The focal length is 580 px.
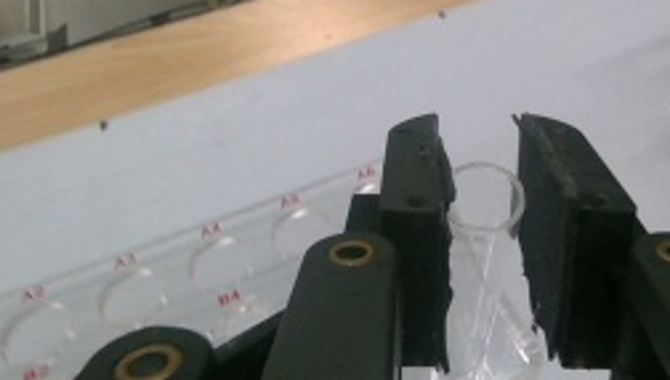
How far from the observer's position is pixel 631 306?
0.236ft

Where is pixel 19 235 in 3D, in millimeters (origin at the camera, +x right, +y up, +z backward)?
(-137, -19, -277)

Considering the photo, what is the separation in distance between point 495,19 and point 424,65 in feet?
0.20

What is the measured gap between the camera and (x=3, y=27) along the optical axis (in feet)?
5.36

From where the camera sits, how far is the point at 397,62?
0.32 meters

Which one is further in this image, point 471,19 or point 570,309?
point 471,19

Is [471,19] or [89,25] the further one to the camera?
[89,25]

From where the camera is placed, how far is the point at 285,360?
5.9 cm

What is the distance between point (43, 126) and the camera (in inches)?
13.82

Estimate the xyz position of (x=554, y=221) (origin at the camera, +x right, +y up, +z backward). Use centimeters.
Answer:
(3.2, -0.5, -8.2)

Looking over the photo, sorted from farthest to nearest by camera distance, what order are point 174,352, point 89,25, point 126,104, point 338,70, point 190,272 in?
point 89,25
point 126,104
point 338,70
point 190,272
point 174,352

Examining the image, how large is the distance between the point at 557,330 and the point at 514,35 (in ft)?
0.90

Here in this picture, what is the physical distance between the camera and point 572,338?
0.08 meters

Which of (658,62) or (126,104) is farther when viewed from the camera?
(126,104)

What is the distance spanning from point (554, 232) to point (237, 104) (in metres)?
0.25

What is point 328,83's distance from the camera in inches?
12.44

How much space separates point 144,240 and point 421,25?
194 millimetres

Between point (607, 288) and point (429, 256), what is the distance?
25 mm

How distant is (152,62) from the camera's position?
37.8 centimetres

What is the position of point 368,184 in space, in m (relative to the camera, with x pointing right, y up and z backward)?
(0.011, 0.002, -0.176)

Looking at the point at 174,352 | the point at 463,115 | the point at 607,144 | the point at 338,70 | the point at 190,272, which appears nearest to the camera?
the point at 174,352

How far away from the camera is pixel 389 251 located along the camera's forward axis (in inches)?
2.89
